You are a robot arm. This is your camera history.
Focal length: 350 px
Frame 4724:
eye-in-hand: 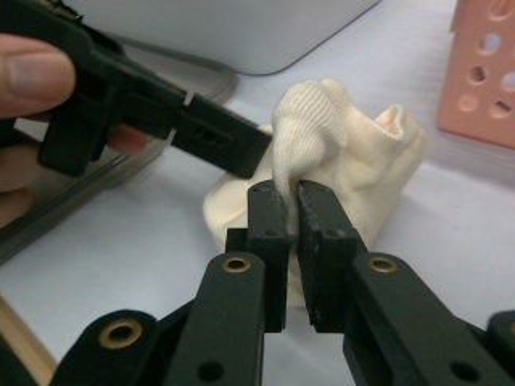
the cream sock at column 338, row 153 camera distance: 0.107 meters
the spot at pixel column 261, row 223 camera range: 0.080 meters
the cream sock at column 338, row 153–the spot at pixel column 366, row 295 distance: 0.055 meters
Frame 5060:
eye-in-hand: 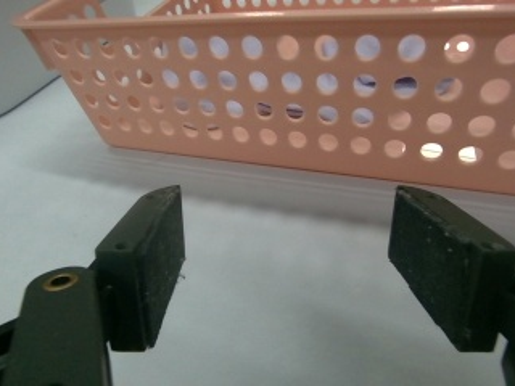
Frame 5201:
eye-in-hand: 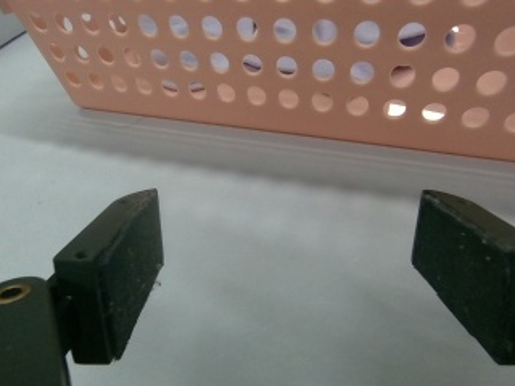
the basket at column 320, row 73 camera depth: 0.141 meters
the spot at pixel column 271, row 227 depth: 0.137 meters
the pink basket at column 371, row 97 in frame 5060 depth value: 0.138 meters
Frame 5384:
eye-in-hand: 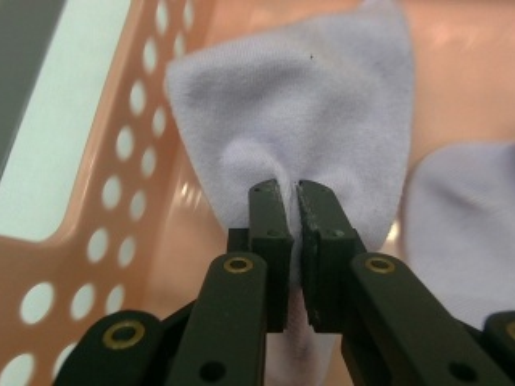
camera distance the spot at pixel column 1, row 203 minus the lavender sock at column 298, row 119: 0.050 meters
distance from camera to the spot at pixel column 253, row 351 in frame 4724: 0.047 meters
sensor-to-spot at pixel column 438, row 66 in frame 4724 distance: 0.253 meters
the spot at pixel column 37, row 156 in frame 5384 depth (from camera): 0.150 meters
